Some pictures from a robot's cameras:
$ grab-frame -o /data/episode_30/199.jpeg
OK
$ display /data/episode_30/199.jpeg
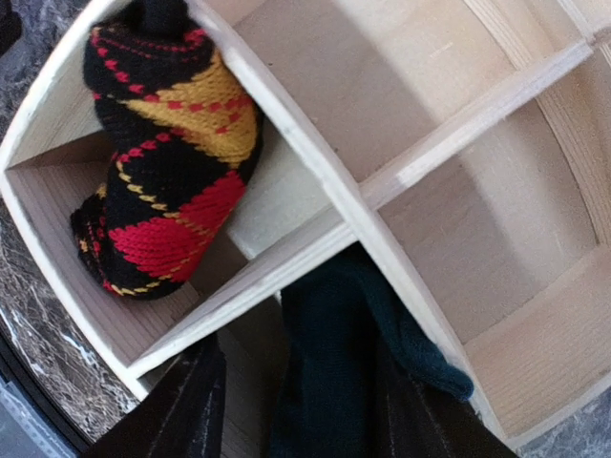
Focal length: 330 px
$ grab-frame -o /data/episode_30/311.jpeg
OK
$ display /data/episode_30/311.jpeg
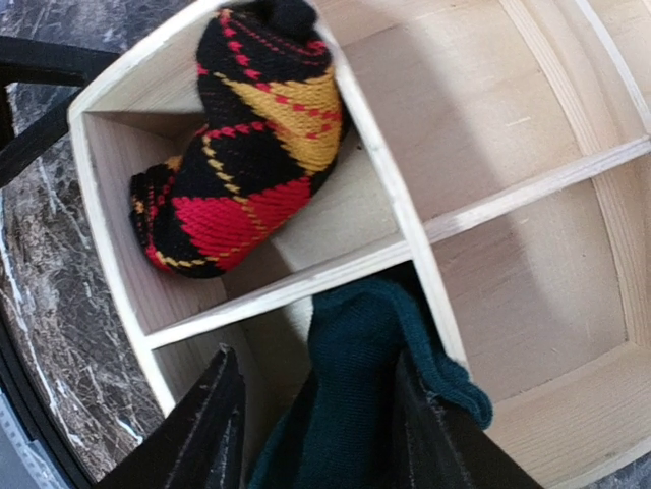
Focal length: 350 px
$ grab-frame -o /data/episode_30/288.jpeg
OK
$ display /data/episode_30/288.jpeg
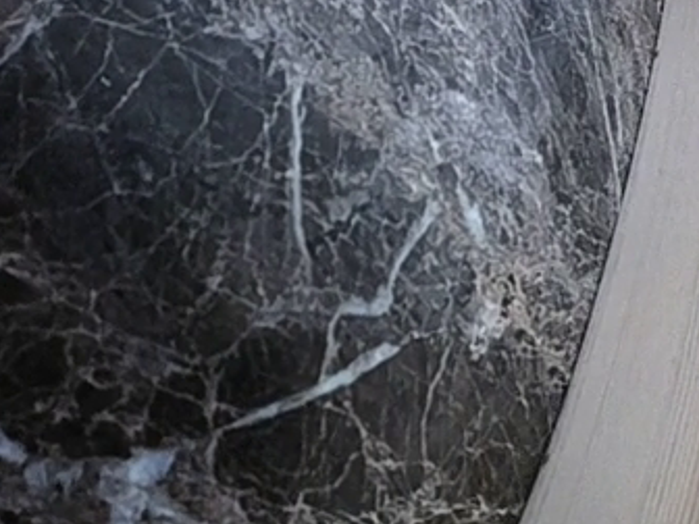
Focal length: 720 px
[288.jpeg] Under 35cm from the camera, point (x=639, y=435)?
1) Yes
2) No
1)
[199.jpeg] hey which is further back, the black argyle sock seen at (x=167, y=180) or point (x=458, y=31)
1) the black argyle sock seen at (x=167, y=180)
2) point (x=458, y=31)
2)
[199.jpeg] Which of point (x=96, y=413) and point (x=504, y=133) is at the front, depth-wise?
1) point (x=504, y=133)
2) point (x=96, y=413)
1)
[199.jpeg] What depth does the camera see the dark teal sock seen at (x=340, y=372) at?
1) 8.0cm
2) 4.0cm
1)
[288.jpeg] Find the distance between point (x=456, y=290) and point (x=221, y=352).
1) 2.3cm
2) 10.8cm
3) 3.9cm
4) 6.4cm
4)
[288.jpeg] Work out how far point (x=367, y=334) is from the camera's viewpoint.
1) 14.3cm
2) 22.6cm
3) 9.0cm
1)
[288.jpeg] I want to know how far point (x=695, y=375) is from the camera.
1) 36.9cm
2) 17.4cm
2)
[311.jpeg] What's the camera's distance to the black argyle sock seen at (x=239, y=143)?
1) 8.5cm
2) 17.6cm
1)
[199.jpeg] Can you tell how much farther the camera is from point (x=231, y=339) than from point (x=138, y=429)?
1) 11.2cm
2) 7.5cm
2)
